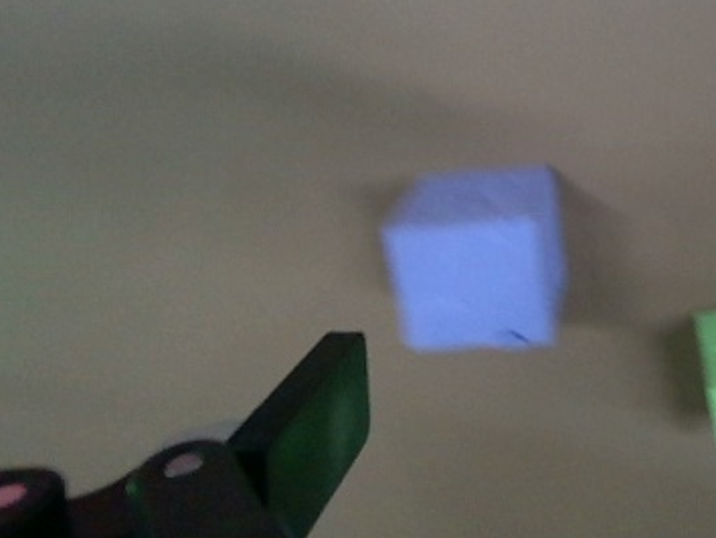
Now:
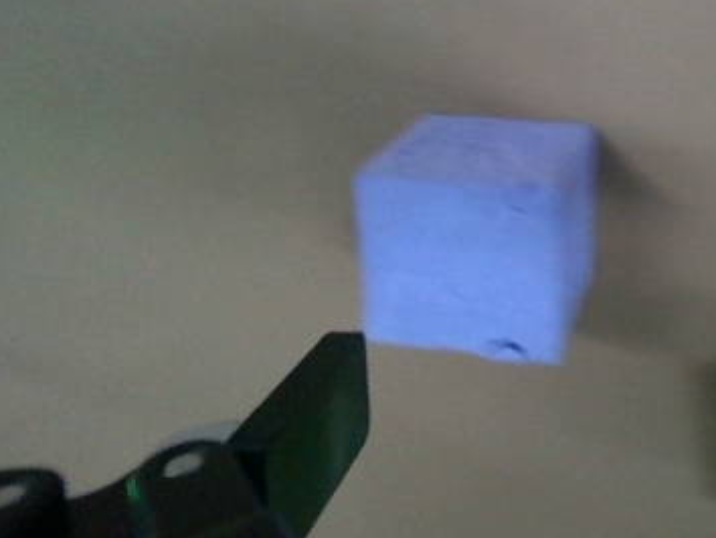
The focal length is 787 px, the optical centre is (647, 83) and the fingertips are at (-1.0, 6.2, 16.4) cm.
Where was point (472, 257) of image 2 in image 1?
[478, 276]
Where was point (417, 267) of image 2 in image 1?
[440, 290]
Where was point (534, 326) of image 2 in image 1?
[531, 320]
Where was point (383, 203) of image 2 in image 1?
[409, 249]
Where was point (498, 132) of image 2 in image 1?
[482, 184]
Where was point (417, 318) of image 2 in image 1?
[446, 327]
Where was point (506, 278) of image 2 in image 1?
[505, 287]
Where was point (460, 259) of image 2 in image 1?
[470, 280]
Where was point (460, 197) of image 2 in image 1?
[464, 235]
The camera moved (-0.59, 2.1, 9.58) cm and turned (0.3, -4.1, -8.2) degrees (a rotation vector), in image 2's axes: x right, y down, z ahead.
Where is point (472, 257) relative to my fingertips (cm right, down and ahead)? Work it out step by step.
In image 1: (478, 276)
Lens distortion: small
With the camera's turn undone = (478, 276) rotated by (-0.3, 4.1, 8.2) degrees = (510, 256)
Shift in x = 510 − 472 = 38 px
Pixels from centre = 510 − 647 = -137 px
Depth = (focal length × move right − pixels from centre × move ahead) ÷ shift = (787 × (-0.59) − (-137) × 9.58) ÷ 38 = (-464.33 − (-1312.46)) ÷ 38 = 848.13 ÷ 38 = 22.3 cm
Right of the camera = (x − centre x) × depth ÷ focal length = (472 − 647) × 22.3 ÷ 787 = -5.0 cm
Down from the camera = (y − centre y) × depth ÷ focal length = (257 − 83) × 22.3 ÷ 787 = 4.9 cm
Offset = (right, down, depth) − fingertips = (-5.0, 4.9, 22.3) − (-1.0, 6.2, 16.4) = (-4.0, -1.3, 5.9) cm
Would the fingertips close on that exact spot? no
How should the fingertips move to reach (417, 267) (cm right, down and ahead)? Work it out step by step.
In image 1: (440, 290)
Lens distortion: small
With the camera's turn undone = (440, 290) rotated by (-0.3, 4.1, 8.2) degrees = (472, 264)
Shift in x = 472 − 417 = 55 px
Pixels from centre = 472 − 647 = -175 px
Depth = (focal length × move right − pixels from centre × move ahead) ÷ shift = (787 × (-0.59) − (-175) × 9.58) ÷ 55 = (-464.33 − (-1676.5)) ÷ 55 = 1212.17 ÷ 55 = 22.0 cm
Right of the camera = (x − centre x) × depth ÷ focal length = (417 − 647) × 22.0 ÷ 787 = -6.4 cm
Down from the camera = (y − centre y) × depth ÷ focal length = (267 − 83) × 22.0 ÷ 787 = 5.1 cm
Offset = (right, down, depth) − fingertips = (-6.4, 5.1, 22.0) − (-1.0, 6.2, 16.4) = (-5.4, -1.1, 5.6) cm
Would the fingertips close on that exact spot? no
